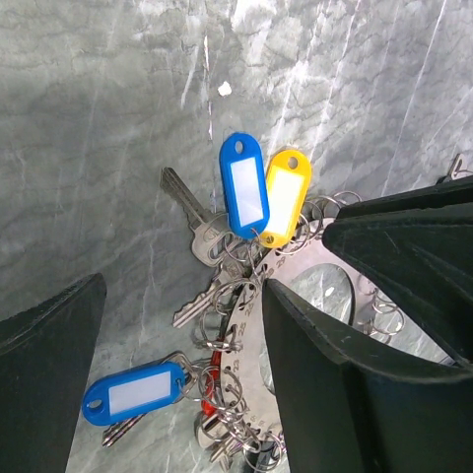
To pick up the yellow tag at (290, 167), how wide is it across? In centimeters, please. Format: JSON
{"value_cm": 2}
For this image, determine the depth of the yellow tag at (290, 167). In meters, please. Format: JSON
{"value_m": 0.19}
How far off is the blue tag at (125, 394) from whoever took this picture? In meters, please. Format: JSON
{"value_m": 0.17}
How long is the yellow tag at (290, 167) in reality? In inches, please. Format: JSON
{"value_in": 2}
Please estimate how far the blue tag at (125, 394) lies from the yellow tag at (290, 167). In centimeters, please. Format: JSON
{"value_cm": 13}
